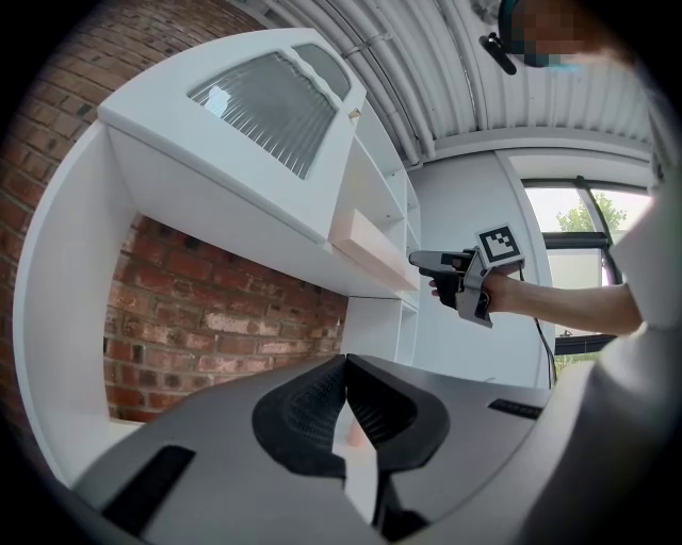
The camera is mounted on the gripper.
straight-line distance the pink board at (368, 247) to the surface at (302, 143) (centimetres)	19.1
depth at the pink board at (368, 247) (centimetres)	26.5
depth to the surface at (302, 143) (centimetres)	19.1
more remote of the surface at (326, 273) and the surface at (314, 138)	surface at (326, 273)
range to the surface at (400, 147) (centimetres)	113.0
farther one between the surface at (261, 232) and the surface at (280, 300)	surface at (280, 300)
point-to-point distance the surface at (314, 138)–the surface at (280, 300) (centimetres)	45.6
